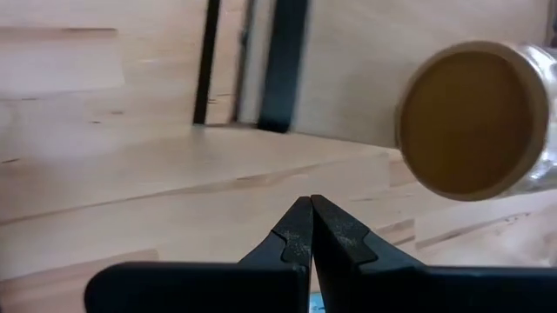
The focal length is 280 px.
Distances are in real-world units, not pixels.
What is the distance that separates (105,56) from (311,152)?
190 mm

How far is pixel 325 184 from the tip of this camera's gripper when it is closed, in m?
0.185

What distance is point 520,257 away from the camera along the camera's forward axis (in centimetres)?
43.0

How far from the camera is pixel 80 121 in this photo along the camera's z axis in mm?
209

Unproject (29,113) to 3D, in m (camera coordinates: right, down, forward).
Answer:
(-0.178, -0.032, 0.197)

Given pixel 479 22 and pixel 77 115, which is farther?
pixel 479 22

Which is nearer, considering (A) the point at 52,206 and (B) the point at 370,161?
(A) the point at 52,206

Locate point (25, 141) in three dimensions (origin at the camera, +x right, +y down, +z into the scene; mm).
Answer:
(-181, -13, 199)

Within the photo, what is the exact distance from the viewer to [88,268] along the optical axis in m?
0.223

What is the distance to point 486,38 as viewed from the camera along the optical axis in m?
0.349

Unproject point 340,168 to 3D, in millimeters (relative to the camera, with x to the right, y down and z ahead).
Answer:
(63, 10, 295)

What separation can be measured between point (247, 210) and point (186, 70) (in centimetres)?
13.4

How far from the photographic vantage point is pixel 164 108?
0.229m

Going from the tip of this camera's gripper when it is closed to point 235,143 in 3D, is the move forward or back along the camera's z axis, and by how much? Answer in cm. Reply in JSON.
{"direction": "forward", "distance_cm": 14.3}

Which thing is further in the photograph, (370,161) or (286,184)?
(370,161)

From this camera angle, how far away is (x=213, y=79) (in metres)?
0.240

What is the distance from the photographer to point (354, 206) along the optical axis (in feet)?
1.009

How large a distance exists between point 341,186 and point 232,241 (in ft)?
0.408

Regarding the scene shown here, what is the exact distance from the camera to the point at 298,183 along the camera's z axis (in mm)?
280

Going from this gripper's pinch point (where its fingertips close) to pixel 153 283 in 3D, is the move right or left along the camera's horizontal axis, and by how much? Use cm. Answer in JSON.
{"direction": "left", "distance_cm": 2.6}

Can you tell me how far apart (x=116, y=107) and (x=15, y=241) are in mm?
121

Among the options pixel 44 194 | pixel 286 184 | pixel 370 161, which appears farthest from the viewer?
pixel 370 161

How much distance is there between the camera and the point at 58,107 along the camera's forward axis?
0.666 feet

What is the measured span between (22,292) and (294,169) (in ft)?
0.773

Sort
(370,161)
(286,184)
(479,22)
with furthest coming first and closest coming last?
(479,22) > (370,161) > (286,184)

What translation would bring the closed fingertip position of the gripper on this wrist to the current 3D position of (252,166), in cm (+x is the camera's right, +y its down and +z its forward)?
(-3.5, -1.2, 15.2)

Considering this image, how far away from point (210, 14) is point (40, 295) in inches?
10.13
